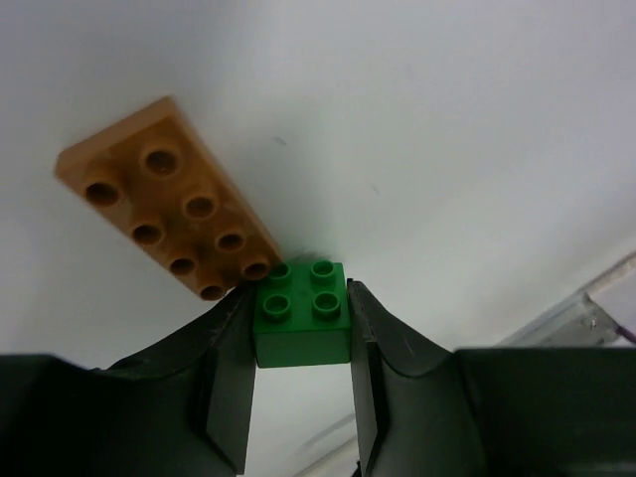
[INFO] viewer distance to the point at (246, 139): 4in
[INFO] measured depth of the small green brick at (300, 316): 5in
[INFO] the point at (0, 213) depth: 4in
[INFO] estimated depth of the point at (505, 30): 4in
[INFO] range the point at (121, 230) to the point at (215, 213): 1in
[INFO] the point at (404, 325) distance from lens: 4in
